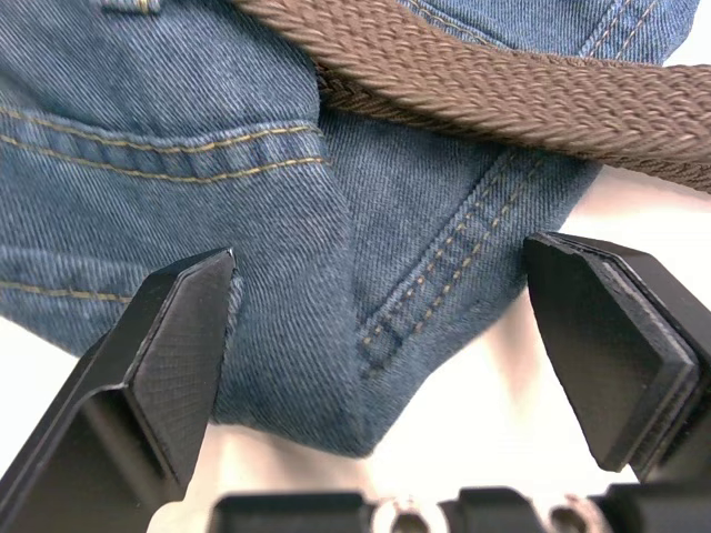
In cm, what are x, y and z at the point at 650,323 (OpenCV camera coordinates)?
(4.3, 0.9, 6.0)

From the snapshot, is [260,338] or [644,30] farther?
[644,30]

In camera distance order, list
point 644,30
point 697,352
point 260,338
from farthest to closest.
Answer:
point 644,30 > point 260,338 > point 697,352

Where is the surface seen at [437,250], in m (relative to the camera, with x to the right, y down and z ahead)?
(0.020, -0.002, 0.100)

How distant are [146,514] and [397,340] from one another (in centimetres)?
5.6

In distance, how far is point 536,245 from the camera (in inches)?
3.69

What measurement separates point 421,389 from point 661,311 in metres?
0.050

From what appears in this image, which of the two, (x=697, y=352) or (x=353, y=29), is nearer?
(x=697, y=352)

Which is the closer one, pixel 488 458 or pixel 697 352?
pixel 697 352

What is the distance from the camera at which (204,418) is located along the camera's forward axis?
0.082m

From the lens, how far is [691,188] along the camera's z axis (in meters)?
0.109

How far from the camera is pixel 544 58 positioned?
10.1 centimetres

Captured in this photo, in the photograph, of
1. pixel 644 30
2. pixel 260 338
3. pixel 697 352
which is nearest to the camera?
pixel 697 352

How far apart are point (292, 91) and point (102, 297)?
0.207 feet

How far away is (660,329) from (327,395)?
0.058 meters

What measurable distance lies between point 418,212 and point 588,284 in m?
0.042

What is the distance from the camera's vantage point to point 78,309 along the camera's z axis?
0.096m

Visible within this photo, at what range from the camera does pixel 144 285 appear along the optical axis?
0.075m

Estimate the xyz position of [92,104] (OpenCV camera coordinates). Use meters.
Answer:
(-0.060, -0.036, 0.099)

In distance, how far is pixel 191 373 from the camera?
0.249 feet

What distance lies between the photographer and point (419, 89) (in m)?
0.096

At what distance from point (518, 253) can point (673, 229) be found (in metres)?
0.042

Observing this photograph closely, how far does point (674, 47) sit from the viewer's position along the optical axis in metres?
0.115
